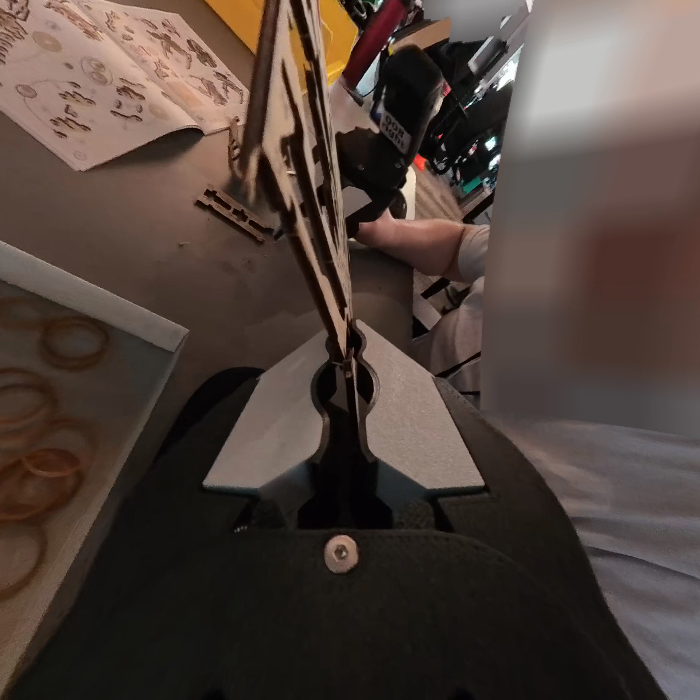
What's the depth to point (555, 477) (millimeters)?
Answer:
297 mm
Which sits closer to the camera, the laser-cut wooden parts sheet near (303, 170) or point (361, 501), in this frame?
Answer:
the laser-cut wooden parts sheet near (303, 170)
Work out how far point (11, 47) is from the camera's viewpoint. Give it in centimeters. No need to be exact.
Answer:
20 cm
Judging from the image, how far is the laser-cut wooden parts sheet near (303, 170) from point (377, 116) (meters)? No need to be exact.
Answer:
1.03 m
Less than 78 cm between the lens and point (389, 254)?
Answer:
yes
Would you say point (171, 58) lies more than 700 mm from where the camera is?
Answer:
no
